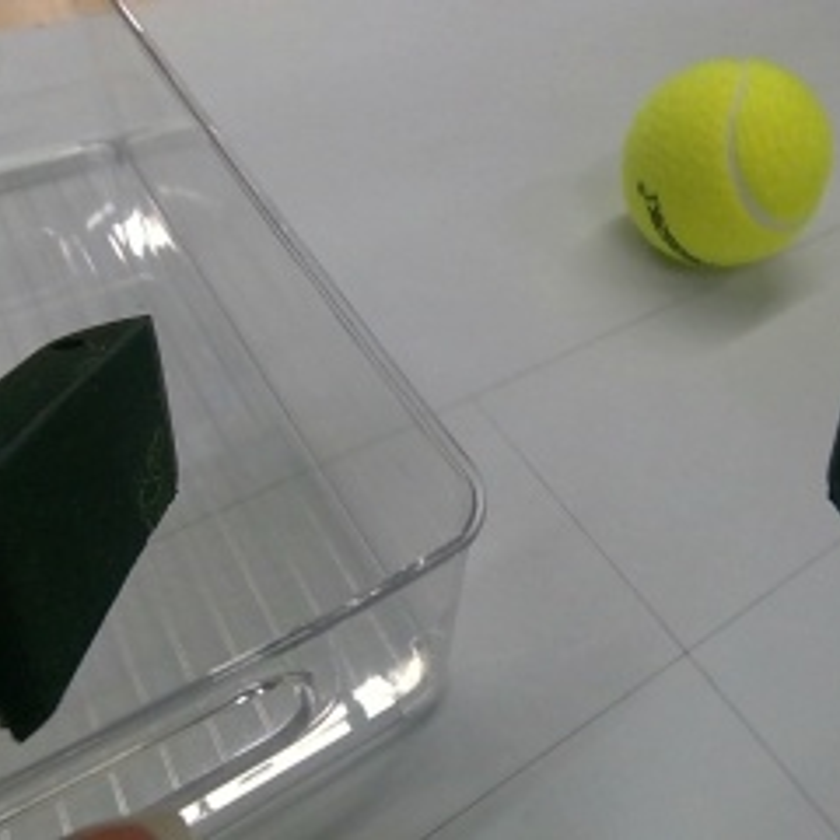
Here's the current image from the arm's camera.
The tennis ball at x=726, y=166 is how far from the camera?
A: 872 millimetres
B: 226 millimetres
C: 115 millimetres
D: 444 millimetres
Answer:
B: 226 millimetres
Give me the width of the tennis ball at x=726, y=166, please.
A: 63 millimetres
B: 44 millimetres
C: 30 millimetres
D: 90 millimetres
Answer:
A: 63 millimetres
